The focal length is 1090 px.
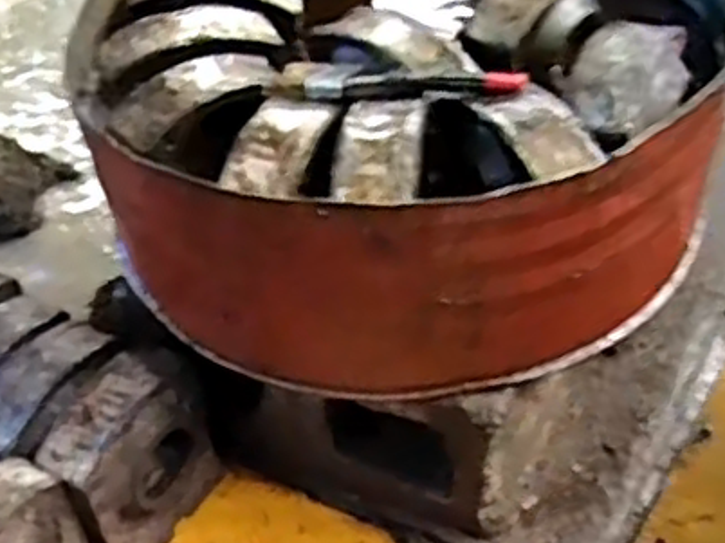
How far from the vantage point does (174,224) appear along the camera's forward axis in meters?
0.845

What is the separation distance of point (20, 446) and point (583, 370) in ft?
1.755

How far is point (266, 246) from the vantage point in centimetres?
81.0

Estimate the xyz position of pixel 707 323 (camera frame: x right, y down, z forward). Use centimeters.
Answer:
(34.8, 5.4, 111.3)

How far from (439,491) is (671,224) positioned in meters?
0.297

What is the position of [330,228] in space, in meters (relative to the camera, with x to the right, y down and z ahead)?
(-0.023, -0.030, 0.780)

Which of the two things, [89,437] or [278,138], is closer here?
[278,138]

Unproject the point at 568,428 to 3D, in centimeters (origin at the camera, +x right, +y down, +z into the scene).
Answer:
(19.4, 14.9, 103.0)

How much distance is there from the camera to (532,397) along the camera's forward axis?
96.0 centimetres

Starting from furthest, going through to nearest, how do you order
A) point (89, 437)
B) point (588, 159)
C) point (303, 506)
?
point (303, 506) > point (89, 437) > point (588, 159)

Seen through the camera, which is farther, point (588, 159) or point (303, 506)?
point (303, 506)

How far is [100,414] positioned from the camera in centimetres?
90.7

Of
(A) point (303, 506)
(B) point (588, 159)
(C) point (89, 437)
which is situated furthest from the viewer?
(A) point (303, 506)

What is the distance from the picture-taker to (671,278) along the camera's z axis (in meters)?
0.918

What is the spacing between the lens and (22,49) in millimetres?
1566

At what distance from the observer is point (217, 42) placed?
0.921m

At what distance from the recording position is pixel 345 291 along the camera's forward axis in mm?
814

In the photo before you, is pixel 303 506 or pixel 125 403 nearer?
pixel 125 403

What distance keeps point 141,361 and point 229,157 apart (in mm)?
237

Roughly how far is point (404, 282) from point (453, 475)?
210mm

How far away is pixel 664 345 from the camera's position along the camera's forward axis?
1090mm

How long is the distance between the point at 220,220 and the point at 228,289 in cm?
6.1

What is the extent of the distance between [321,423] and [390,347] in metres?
0.168
